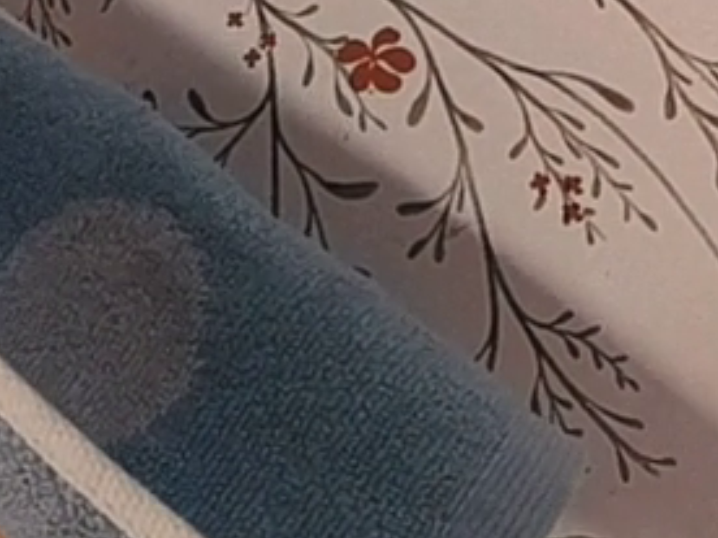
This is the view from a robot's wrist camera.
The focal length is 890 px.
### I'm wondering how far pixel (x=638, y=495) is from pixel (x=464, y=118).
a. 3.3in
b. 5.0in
a. 3.3in

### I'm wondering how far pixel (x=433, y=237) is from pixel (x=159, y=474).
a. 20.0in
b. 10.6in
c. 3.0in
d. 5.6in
c. 3.0in

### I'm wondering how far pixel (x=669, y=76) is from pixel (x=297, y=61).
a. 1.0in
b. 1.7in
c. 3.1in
c. 3.1in

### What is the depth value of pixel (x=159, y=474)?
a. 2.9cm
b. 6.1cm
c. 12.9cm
c. 12.9cm

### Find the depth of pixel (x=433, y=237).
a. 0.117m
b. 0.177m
b. 0.177m

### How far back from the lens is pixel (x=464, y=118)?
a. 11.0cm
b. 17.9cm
b. 17.9cm

